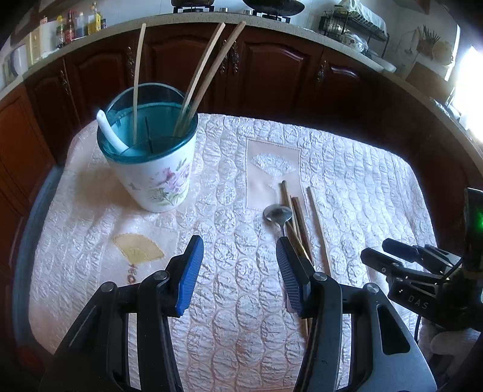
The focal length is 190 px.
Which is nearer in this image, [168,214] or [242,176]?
[168,214]

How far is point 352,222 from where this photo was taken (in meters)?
0.280

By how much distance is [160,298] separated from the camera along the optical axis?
6.4 centimetres

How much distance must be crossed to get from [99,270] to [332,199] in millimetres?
381

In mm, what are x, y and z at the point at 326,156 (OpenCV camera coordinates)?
(172, -80, 330)

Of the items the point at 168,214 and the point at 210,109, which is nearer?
the point at 168,214

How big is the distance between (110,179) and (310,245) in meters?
0.331

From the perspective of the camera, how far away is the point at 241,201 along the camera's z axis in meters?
0.276

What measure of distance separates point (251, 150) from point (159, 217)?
0.189 metres

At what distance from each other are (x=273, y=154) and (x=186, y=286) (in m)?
0.285

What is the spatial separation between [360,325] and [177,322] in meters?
0.183

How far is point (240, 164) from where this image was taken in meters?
0.313

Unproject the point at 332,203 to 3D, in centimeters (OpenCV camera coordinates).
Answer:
(16.5, 1.0, 29.9)

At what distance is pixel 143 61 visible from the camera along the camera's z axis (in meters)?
0.541

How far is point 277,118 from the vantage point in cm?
86.5

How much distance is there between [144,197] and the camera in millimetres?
210

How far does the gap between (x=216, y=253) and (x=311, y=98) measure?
2.862ft

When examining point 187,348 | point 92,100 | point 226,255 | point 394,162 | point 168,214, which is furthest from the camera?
point 92,100

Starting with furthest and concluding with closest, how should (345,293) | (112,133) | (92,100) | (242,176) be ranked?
(92,100) > (242,176) > (112,133) > (345,293)

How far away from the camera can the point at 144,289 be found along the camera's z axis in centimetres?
6.5

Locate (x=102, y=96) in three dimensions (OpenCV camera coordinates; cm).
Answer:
(-65.0, -48.2, 60.7)

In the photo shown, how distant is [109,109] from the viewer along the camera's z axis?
0.544ft

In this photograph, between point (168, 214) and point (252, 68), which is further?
point (252, 68)
